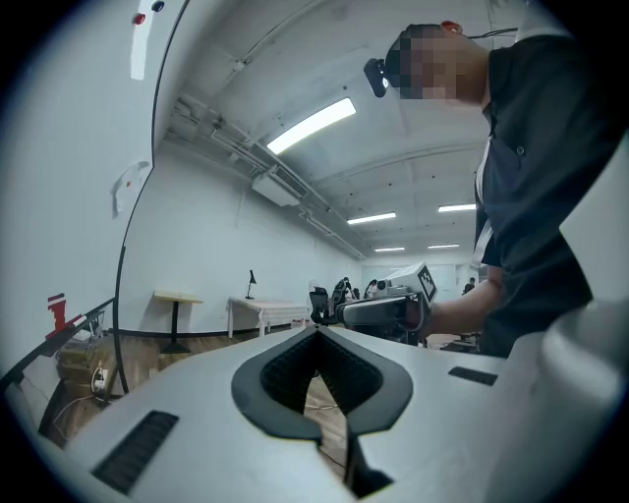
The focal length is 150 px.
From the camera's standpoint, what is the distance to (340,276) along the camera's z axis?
5.892 meters

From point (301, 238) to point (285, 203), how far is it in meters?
1.170

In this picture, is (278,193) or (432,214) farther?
(432,214)

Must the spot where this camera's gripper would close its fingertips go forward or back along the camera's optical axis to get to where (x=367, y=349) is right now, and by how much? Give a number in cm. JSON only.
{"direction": "back", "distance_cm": 4.3}

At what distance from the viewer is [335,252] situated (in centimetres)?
564.0

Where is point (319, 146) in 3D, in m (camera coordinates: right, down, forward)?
(0.103, -1.906, 2.338)

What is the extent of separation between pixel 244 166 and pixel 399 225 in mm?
5437

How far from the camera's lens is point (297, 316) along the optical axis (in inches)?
90.86

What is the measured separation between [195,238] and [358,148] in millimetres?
3192

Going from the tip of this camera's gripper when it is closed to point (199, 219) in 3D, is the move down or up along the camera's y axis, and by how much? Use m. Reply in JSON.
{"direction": "up", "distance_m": 0.605}

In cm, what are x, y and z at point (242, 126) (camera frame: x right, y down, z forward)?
(-108.1, -190.4, 169.9)

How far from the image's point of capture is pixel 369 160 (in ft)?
8.222

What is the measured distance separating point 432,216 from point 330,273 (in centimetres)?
417.5

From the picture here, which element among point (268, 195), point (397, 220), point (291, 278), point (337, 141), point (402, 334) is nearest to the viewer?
point (402, 334)

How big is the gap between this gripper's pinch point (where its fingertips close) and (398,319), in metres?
0.166

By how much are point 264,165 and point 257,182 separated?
14.27 inches

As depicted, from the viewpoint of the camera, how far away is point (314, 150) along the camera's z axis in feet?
7.974

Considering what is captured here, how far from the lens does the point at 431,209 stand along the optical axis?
391.8cm

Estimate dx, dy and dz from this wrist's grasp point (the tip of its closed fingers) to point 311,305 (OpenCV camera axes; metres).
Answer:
(-0.102, 1.527, 4.190)

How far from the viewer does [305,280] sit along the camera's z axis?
13.675 ft

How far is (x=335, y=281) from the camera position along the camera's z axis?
18.222 ft

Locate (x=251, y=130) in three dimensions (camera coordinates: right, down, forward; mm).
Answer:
(-965, -1879, 1789)

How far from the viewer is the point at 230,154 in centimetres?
229.9

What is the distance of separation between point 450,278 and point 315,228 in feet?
18.564

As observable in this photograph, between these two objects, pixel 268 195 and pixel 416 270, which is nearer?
pixel 416 270

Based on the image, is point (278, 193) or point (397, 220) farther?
point (397, 220)

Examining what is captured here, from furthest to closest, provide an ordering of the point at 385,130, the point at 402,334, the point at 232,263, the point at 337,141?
the point at 232,263 → the point at 337,141 → the point at 385,130 → the point at 402,334
